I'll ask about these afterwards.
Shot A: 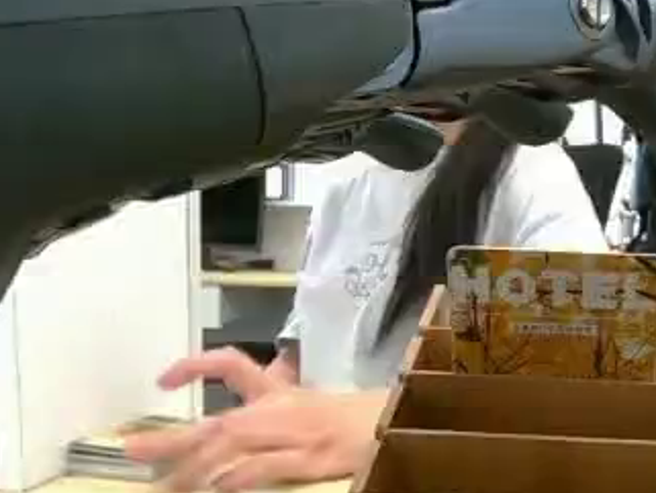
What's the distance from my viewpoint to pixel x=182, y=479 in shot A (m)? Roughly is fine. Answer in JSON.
{"value_m": 0.52}
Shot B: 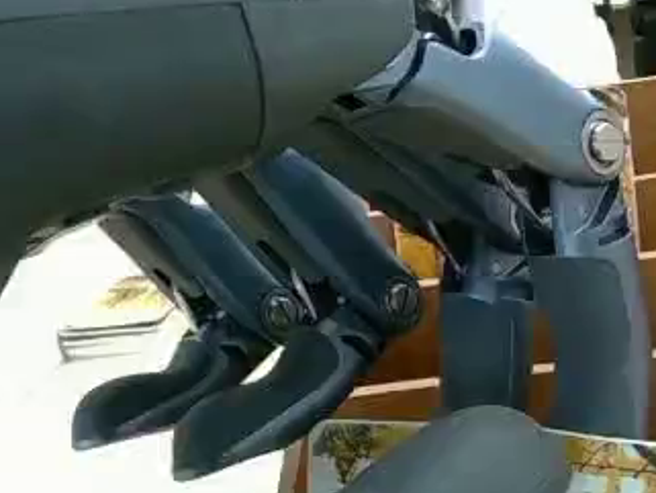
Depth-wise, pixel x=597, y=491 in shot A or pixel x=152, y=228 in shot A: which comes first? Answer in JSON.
{"value": "pixel x=597, y=491 in shot A"}
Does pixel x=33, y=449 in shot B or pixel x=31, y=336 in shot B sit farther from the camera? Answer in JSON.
{"value": "pixel x=31, y=336 in shot B"}
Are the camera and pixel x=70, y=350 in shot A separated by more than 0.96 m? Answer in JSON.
{"value": false}
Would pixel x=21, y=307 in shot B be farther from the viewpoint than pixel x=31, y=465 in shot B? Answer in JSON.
{"value": true}
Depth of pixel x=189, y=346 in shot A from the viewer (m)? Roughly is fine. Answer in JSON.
{"value_m": 0.66}
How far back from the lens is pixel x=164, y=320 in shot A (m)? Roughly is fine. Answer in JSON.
{"value_m": 0.64}
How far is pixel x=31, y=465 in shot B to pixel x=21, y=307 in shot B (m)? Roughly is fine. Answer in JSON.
{"value_m": 0.11}
